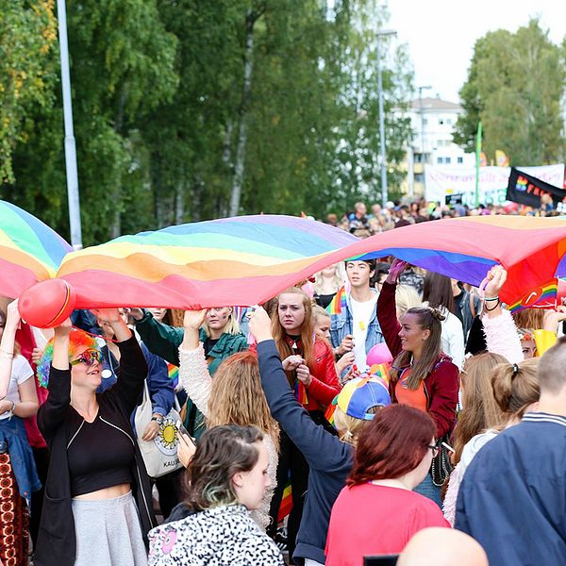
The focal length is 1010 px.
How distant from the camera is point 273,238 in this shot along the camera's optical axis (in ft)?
18.5

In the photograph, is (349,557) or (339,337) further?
(339,337)

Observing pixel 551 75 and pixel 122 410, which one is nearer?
pixel 122 410

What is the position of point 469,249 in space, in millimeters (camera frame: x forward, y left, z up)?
(4586, -850, 153)

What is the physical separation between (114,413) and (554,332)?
2778 millimetres

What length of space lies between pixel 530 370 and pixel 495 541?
884 millimetres

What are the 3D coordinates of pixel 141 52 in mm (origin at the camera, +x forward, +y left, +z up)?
(23344, 3274, 5355)

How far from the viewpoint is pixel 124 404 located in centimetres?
519

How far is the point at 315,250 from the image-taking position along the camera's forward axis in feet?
18.3

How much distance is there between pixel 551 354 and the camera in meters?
3.46

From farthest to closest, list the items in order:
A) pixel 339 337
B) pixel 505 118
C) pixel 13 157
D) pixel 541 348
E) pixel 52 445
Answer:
pixel 505 118 > pixel 13 157 > pixel 339 337 > pixel 541 348 > pixel 52 445

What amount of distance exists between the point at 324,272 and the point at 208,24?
56.6 feet

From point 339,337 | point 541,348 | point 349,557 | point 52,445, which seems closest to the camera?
point 349,557

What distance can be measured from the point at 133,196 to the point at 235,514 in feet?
78.9

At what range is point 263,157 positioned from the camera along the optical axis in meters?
30.1

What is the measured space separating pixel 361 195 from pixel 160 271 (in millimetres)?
37491

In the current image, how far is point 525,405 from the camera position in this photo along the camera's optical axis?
398 cm

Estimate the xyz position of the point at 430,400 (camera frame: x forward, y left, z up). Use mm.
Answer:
(5594, -821, -653)

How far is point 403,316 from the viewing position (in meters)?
5.87

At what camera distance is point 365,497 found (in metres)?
3.59

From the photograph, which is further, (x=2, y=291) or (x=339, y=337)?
(x=339, y=337)

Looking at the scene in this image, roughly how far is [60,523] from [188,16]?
22659mm

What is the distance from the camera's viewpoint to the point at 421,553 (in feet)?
7.79
